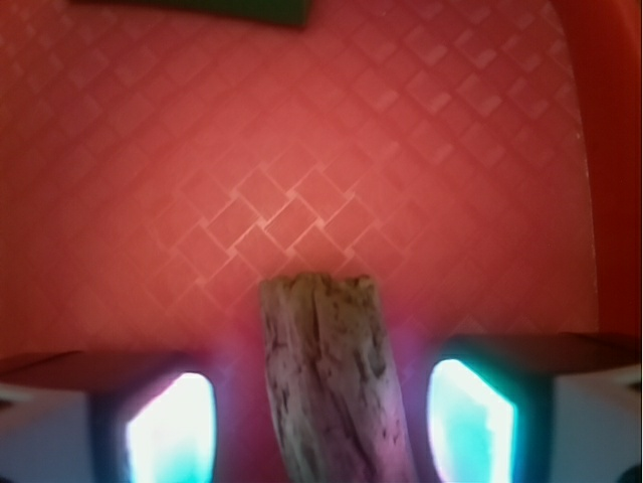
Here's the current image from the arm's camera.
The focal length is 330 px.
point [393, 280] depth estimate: 78 millimetres
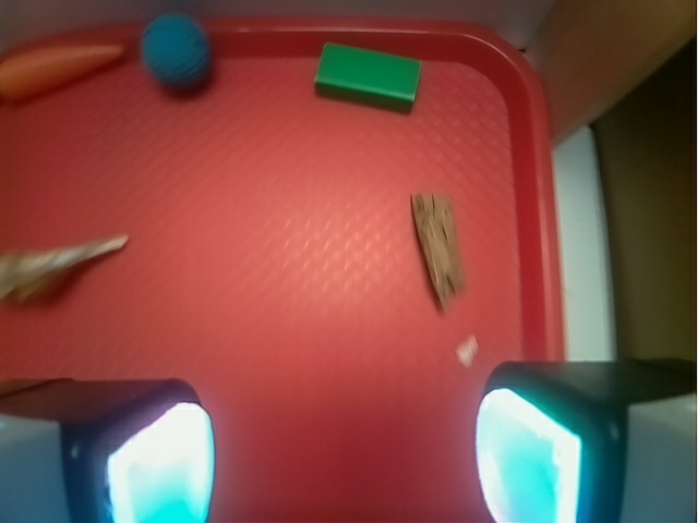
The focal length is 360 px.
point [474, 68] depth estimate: 219 millimetres
